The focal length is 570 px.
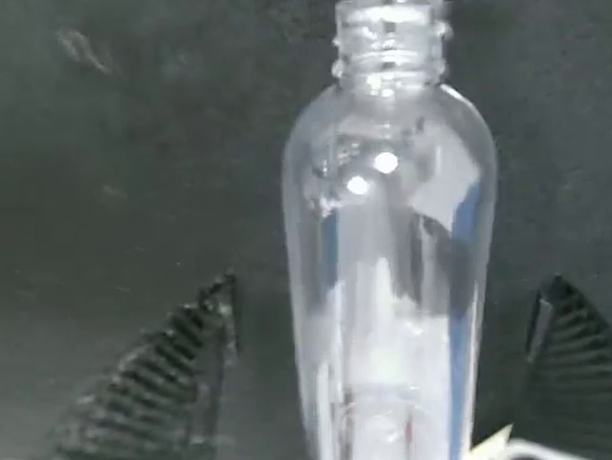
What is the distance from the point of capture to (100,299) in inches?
6.19

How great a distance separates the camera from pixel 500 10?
0.387 ft

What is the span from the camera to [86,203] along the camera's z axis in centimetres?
14.3

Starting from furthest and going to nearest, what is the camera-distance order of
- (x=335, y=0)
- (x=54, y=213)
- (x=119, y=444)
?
(x=54, y=213) > (x=335, y=0) > (x=119, y=444)

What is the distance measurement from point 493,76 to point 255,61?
0.173 feet

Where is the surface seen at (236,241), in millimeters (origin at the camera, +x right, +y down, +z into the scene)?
(-18, 3, 148)

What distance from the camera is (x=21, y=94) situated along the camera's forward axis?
13.0 cm

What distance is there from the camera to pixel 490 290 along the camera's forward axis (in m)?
0.151

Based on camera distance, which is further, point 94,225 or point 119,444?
point 94,225

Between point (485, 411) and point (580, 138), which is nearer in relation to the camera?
point (580, 138)

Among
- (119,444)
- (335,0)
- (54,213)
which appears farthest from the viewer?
(54,213)

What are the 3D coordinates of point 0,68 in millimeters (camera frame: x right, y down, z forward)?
(-68, -36, 127)

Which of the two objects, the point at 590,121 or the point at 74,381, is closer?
the point at 590,121

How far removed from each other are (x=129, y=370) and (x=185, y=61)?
2.65 inches

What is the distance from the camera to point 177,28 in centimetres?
12.2

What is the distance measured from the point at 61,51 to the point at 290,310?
85 mm

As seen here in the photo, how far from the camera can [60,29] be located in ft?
0.403

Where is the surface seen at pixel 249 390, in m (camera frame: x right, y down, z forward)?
(-0.017, 0.048, 0.172)

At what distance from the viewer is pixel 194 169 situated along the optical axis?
138 millimetres

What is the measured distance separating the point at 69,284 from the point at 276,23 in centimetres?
8.9

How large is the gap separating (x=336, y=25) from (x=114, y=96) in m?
0.053

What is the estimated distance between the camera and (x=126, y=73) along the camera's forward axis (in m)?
0.127

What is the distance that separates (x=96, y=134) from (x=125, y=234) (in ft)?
0.089
